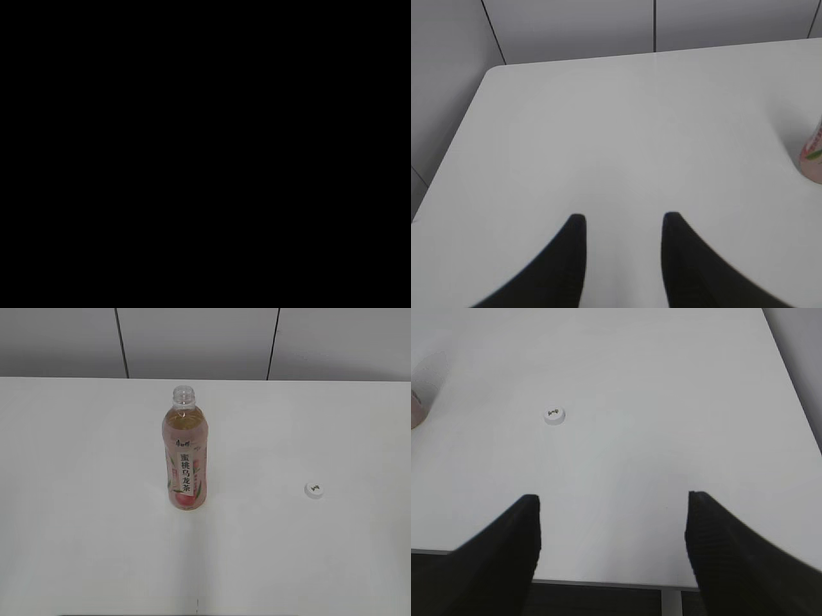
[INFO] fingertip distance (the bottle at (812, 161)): 0.41 m
